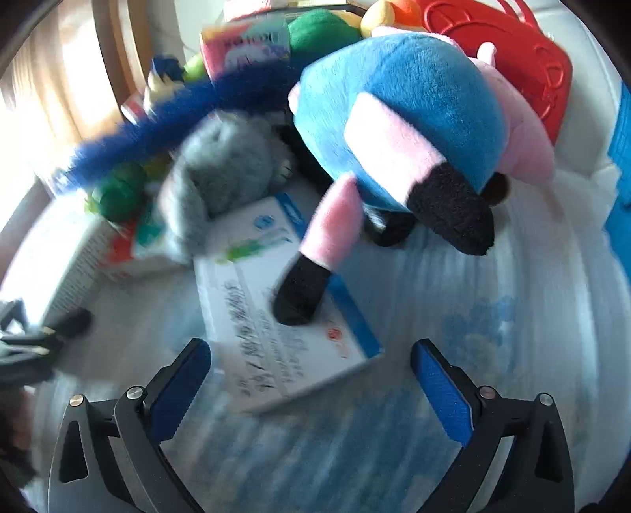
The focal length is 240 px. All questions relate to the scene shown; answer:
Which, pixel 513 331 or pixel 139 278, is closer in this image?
pixel 513 331

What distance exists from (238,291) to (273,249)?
30 millimetres

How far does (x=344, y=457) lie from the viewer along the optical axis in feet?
0.268

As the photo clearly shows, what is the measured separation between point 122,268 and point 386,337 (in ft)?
0.622

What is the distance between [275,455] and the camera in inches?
3.31

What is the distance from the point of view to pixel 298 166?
18.2 cm

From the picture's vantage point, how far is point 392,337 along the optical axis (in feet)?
0.377

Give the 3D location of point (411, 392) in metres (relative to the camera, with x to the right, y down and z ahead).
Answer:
(0.047, 0.059, 0.097)

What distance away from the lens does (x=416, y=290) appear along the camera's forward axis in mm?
129

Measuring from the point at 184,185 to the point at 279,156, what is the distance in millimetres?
75

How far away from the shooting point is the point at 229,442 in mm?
88

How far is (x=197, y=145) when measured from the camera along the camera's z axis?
5.40 inches

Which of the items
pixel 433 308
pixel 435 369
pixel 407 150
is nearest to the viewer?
pixel 407 150

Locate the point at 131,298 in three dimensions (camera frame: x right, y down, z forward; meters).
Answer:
(-0.135, 0.023, 0.144)

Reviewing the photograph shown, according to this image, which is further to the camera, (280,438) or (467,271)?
(467,271)

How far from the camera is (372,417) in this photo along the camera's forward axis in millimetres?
92

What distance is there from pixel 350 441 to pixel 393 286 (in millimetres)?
85

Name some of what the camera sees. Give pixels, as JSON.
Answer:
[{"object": "blue-edged box", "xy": [263, 345]}]
